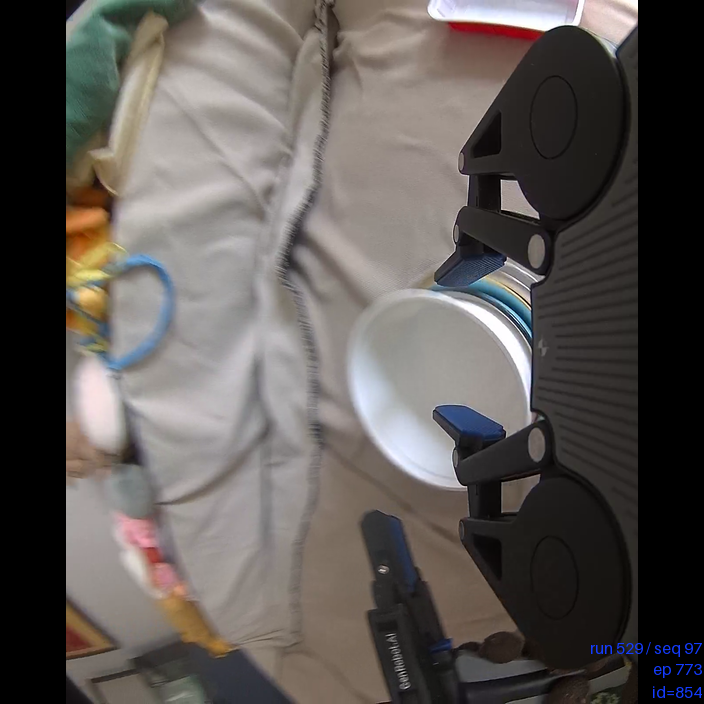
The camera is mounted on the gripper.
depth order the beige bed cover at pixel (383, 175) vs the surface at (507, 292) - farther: the beige bed cover at pixel (383, 175)
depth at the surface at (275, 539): 71 centimeters
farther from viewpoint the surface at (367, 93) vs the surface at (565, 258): the surface at (367, 93)
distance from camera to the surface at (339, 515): 52 centimeters
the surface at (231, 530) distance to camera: 65 centimeters
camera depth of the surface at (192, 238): 41 centimeters
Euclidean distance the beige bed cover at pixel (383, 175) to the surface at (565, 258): 35 centimeters
